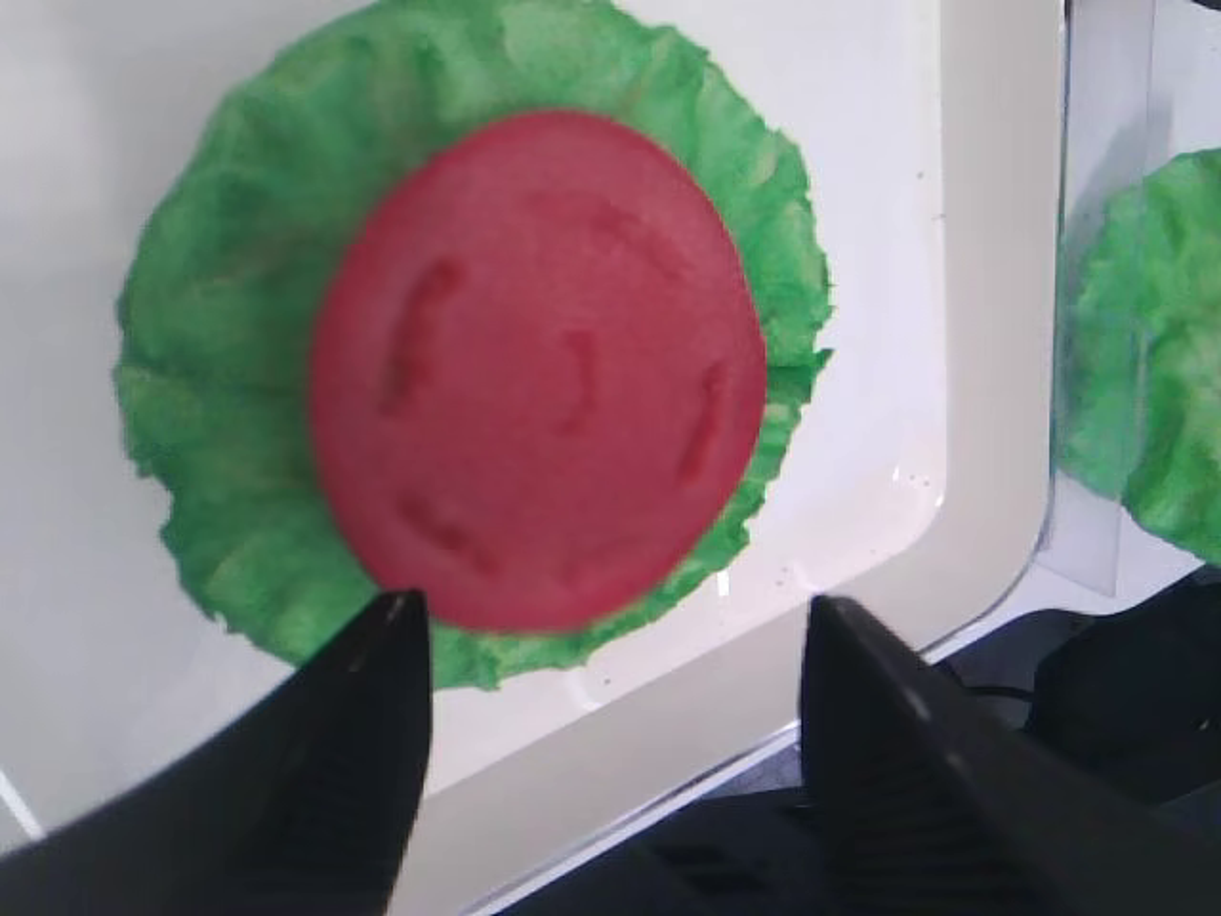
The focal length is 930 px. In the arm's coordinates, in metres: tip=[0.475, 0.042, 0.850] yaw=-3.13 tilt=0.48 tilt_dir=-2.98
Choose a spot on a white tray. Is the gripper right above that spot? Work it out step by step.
White tray: pixel (918, 105)
Spot straight below the gripper: (538, 551)
Offset right in the picture ≈ 0.106 m
Offset up in the picture ≈ 0.066 m
Picture right, in the arm's axes = (cos(yaw), sin(yaw)) = (cos(-3.13), sin(-3.13)) = (-1.000, -0.012)
Picture up, in the arm's axes = (-sin(yaw), cos(yaw)) = (0.012, -1.000)
Move = offset right * picture right + offset up * picture up = 0.106 * (-1.000, -0.012) + 0.066 * (0.012, -1.000) = (-0.105, -0.067) m
Target = tip + move = (0.475, 0.042) + (-0.105, -0.067) = (0.370, -0.025) m
Distance to move = sqrt((-0.105)^2 + (-0.067)^2) = 0.125 m
Lined up (within 0.02 m)? 0.125 >= 0.02, so no
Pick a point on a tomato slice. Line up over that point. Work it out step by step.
Tomato slice: pixel (540, 367)
Spot straight below the gripper: (538, 551)
Offset right in the picture ≈ 0.001 m
Offset up in the picture ≈ 0.029 m
Picture right, in the arm's axes = (cos(yaw), sin(yaw)) = (cos(-3.13), sin(-3.13)) = (-1.000, -0.012)
Picture up, in the arm's axes = (-sin(yaw), cos(yaw)) = (0.012, -1.000)
Move = offset right * picture right + offset up * picture up = 0.001 * (-1.000, -0.012) + 0.029 * (0.012, -1.000) = (-0.001, -0.029) m
Target = tip + move = (0.475, 0.042) + (-0.001, -0.029) = (0.474, 0.013) m
Distance to move = sqrt((-0.001)^2 + (-0.029)^2) = 0.029 m
Lined up before the move (within 0.02 m)? 0.029 >= 0.02, so no
